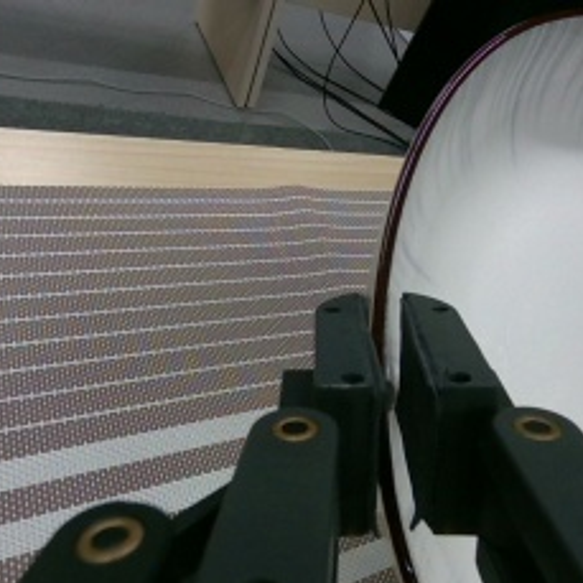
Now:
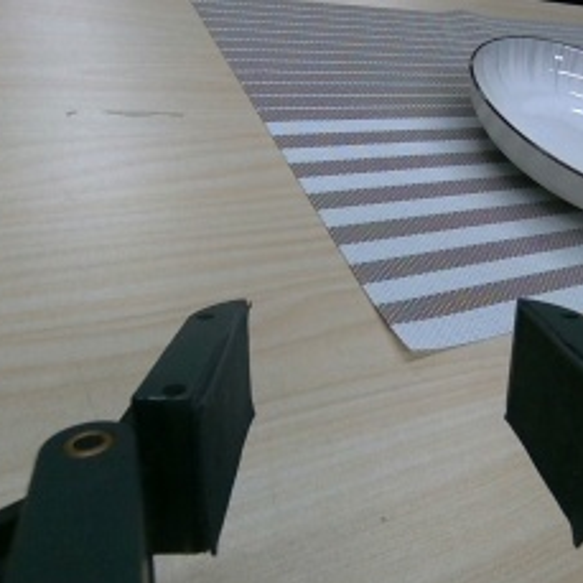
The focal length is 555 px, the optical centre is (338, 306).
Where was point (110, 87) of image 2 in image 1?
out of view
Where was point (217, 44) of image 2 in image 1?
out of view
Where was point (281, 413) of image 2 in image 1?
out of view
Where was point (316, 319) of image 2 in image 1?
out of view
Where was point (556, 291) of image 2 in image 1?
out of view
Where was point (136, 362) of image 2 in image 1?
out of view
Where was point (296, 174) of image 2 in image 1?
out of view
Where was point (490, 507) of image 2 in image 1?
out of view
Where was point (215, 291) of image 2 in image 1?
out of view
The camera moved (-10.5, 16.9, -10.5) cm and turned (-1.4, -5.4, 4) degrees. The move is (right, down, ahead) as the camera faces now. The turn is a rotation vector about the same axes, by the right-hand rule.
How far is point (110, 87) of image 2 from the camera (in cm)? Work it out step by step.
Match in image 1: out of view, so can't triangulate
Depth by eye ≈ 27.2 cm
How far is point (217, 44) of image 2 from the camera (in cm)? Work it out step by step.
Match in image 1: out of view, so can't triangulate
Depth by eye ≈ 32.9 cm
